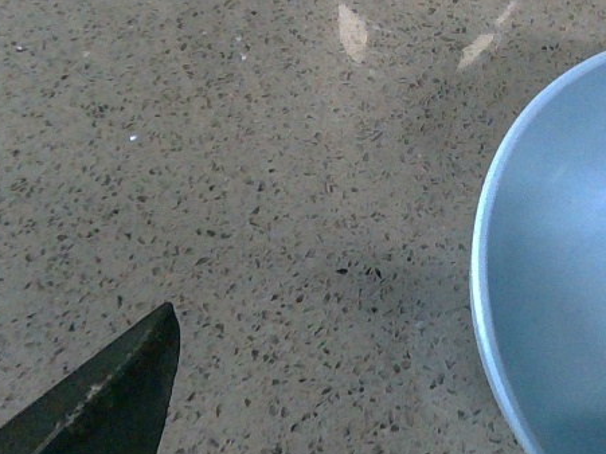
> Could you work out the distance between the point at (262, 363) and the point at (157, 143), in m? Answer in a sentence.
The distance separating the point at (262, 363) and the point at (157, 143) is roughly 0.085 meters.
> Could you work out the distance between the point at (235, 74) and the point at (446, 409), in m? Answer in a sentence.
The distance separating the point at (235, 74) and the point at (446, 409) is roughly 0.136 meters.
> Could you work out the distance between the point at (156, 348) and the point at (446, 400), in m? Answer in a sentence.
The distance separating the point at (156, 348) and the point at (446, 400) is roughly 0.096 meters.
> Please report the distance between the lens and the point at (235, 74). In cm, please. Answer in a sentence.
The camera sees the point at (235, 74) at a depth of 20.0 centimeters.
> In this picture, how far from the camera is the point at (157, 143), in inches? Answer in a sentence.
The distance between the lens and the point at (157, 143) is 7.5 inches.
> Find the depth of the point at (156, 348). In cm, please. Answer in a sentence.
Looking through the camera, the point at (156, 348) is about 9.2 centimeters away.
